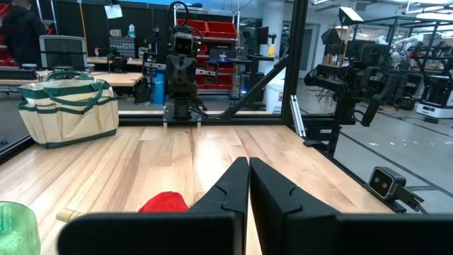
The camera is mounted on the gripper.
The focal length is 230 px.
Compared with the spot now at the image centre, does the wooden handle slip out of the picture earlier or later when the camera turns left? later
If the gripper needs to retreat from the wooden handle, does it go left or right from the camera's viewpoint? right
